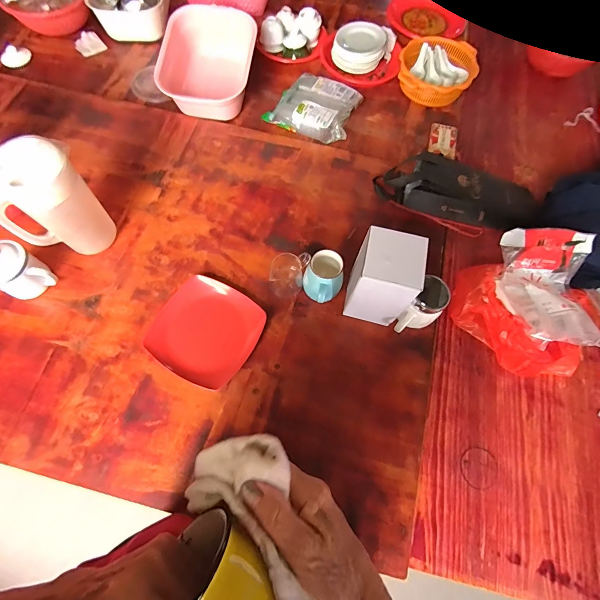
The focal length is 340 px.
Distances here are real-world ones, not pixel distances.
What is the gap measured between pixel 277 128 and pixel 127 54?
567 mm

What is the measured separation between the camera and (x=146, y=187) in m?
0.869

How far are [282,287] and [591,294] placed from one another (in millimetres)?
702

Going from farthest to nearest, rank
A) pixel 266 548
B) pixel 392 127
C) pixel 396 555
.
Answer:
pixel 392 127 > pixel 396 555 > pixel 266 548

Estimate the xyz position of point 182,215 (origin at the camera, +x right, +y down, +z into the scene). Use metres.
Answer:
(-0.290, -0.209, 0.844)

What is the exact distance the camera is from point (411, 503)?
627 millimetres

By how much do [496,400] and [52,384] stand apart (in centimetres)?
89.7

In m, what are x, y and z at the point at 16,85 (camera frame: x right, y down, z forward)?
(-0.831, -0.627, 1.003)

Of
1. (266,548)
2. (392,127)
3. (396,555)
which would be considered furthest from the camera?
(392,127)

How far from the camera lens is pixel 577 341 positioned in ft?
2.327

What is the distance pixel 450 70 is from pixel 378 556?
122.7 centimetres

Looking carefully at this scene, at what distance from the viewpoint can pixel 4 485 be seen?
3.881 feet

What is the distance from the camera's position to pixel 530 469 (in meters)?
0.661

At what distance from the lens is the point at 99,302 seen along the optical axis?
758 mm

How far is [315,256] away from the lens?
686mm

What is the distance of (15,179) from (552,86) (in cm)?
143.4

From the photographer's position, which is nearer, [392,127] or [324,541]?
[324,541]

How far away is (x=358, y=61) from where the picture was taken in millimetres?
1049

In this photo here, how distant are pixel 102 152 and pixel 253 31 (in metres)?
0.515

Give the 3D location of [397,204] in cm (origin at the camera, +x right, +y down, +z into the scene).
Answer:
(24.5, -23.9, 85.9)

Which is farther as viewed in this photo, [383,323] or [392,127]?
[392,127]

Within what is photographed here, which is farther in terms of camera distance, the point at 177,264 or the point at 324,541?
the point at 177,264

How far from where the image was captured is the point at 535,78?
1.075 metres
